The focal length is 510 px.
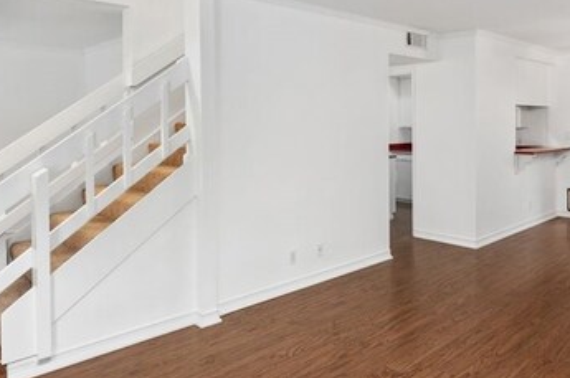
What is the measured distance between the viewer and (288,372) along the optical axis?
3209mm

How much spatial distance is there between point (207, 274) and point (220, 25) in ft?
6.22

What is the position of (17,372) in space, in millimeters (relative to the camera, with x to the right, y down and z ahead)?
(-1519, 1035, 3292)

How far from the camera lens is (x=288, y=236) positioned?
4.51 m

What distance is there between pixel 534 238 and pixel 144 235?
15.6ft

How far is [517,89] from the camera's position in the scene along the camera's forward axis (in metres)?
6.26

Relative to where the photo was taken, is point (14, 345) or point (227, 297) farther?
point (227, 297)

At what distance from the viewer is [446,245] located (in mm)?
5919

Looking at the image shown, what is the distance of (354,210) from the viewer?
506 cm

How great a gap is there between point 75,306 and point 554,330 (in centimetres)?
323

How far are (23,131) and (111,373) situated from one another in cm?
442

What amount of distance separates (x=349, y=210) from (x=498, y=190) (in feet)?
7.39

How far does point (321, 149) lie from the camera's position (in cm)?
468

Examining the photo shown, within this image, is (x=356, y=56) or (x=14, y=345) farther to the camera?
(x=356, y=56)

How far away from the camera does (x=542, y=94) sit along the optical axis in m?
6.86

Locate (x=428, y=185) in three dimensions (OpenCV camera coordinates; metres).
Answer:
(1.80, -0.05, 6.15)

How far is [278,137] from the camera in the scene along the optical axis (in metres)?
4.34

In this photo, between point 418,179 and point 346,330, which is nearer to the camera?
point 346,330

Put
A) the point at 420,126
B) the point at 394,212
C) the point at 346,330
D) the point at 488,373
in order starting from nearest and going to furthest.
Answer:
the point at 488,373, the point at 346,330, the point at 420,126, the point at 394,212

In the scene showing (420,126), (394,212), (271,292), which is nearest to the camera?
(271,292)

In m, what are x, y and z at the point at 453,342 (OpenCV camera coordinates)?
(1.16, 1.03, 3.46)

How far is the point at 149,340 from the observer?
3.76 meters

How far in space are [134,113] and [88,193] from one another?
0.65 meters
